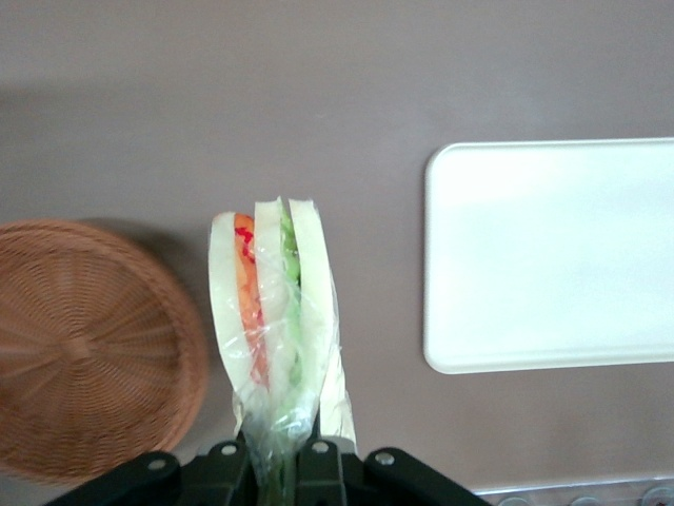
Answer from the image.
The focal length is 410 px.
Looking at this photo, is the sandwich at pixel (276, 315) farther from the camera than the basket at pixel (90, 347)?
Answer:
no
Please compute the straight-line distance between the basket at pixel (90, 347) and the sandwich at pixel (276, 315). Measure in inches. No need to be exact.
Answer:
16
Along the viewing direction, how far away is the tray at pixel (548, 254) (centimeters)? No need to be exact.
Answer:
47
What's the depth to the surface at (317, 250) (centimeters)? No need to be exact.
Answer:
16
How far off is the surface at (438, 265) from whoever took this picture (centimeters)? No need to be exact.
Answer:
47
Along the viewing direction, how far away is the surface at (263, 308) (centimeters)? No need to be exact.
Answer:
15
